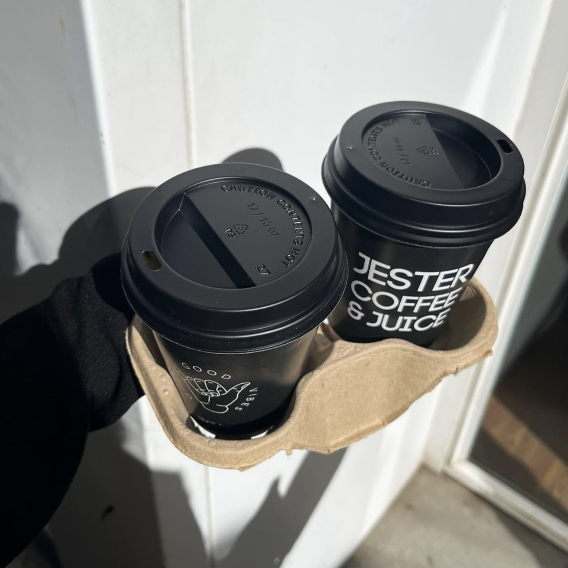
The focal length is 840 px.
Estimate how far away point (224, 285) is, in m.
0.349
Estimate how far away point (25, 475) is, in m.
0.378
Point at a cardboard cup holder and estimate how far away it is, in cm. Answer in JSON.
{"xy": [328, 386], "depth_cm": 41.6}
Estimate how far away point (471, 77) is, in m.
0.538
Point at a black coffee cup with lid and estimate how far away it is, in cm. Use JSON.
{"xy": [233, 286], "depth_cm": 34.9}
